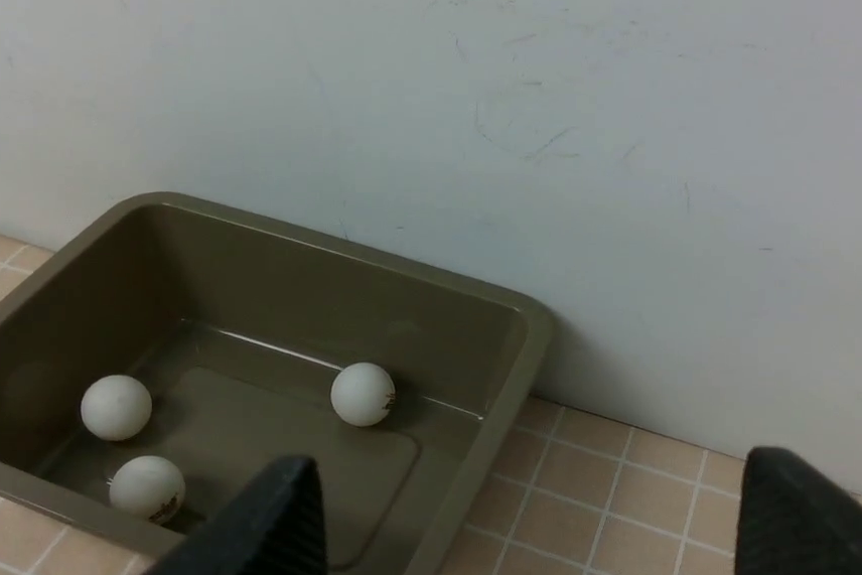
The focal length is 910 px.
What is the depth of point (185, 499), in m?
0.542
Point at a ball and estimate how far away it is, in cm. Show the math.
Location: (361, 384)
Endpoints: (348, 366), (376, 422)
Apparent size = sqrt((376 - 348)^2 + (422 - 366)^2) = 63 px
Physical size ≈ 3.9 cm
Depth = focal length * physical size / apparent size = 910 * 3.9 / 63 = 56.3 cm
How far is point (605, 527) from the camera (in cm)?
54.4
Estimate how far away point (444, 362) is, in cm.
58.9
